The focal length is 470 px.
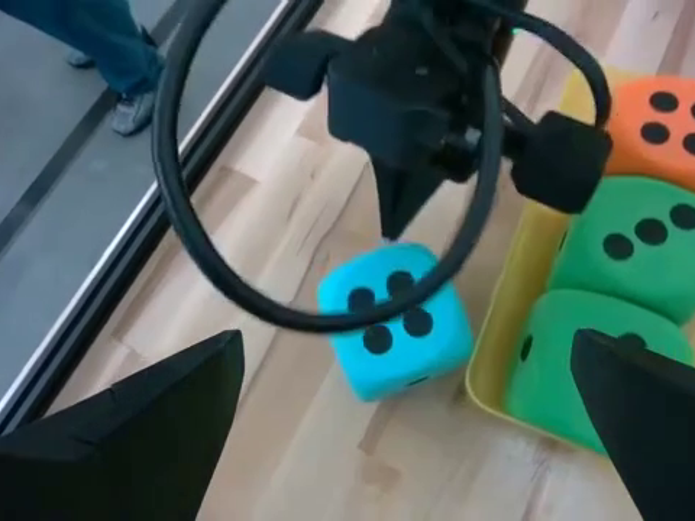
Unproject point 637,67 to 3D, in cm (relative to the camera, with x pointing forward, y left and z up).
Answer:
(39.5, -25.2, 16.8)

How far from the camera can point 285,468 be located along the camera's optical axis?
33.1 centimetres

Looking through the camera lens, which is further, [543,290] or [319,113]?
[319,113]

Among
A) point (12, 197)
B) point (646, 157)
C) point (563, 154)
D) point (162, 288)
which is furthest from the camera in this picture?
point (12, 197)

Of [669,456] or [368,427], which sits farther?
[368,427]

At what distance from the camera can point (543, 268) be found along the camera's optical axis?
13.64 inches

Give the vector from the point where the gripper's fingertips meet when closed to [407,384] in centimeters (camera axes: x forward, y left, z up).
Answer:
(16.7, -2.1, -5.3)

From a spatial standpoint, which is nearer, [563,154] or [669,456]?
[669,456]

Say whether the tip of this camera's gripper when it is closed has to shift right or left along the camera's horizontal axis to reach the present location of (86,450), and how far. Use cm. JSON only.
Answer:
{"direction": "left", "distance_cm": 4.7}

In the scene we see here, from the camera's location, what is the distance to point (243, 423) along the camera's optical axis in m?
0.347

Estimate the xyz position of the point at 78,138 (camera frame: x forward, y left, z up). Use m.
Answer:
(1.632, 0.916, 0.417)

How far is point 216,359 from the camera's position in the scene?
0.302ft

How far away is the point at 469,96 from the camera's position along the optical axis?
20.2cm

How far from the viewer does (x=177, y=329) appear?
38.1cm

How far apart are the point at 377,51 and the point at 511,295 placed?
217 millimetres

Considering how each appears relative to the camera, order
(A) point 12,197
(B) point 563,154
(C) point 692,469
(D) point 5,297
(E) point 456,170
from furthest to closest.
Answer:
(A) point 12,197 > (D) point 5,297 > (E) point 456,170 > (B) point 563,154 > (C) point 692,469

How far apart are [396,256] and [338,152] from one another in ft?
0.529

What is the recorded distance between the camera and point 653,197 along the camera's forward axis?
0.268m

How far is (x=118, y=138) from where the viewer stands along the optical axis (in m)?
1.602

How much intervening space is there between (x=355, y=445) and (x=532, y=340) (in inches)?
5.83

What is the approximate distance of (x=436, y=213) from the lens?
379 mm

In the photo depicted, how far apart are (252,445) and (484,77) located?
0.285 meters

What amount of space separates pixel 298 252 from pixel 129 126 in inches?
53.49

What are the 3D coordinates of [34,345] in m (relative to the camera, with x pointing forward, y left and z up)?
(1.392, 0.913, -0.247)

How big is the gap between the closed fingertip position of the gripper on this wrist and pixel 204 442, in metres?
0.048

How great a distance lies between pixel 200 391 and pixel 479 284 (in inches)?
11.70

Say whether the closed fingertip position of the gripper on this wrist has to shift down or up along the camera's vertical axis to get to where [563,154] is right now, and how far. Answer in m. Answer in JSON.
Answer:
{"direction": "up", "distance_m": 0.070}
